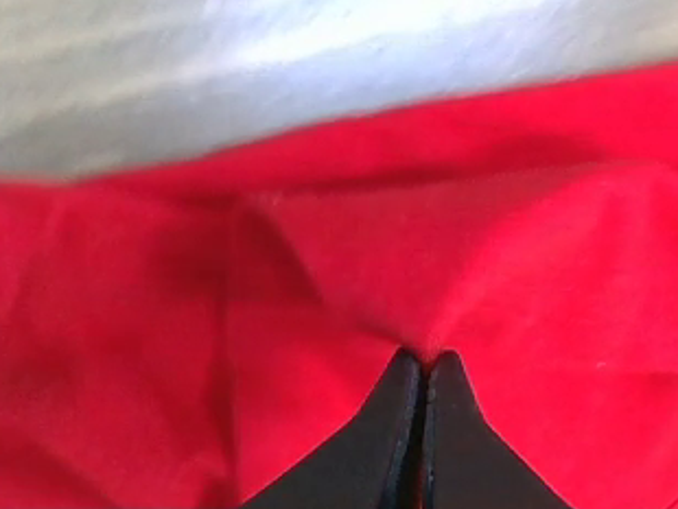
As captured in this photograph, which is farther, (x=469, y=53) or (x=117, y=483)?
(x=469, y=53)

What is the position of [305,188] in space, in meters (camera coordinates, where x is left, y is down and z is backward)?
(0.007, -0.015, -0.197)

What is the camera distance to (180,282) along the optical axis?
181mm

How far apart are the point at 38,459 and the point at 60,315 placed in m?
0.029

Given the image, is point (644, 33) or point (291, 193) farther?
point (644, 33)

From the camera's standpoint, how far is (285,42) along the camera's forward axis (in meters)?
0.191

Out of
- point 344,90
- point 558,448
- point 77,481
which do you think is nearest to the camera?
point 77,481

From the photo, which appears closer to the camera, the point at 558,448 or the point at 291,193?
the point at 291,193

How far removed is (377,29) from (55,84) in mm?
70

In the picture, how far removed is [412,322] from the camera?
0.146 meters

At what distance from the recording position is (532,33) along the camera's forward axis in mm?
212

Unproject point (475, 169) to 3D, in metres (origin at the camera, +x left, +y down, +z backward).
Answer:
(-0.034, -0.021, -0.210)

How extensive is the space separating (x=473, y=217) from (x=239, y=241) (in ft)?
0.164

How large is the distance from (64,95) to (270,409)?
7.5cm

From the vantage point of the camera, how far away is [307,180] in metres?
0.197

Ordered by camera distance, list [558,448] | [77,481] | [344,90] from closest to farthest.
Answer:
[77,481] < [344,90] < [558,448]

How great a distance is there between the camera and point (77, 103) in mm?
179

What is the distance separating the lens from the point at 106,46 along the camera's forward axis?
17.9cm

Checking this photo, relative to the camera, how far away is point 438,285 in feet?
0.485

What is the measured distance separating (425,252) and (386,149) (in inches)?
2.23

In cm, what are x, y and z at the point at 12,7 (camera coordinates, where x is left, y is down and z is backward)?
(6.1, -4.7, -17.2)

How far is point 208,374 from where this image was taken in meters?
0.182
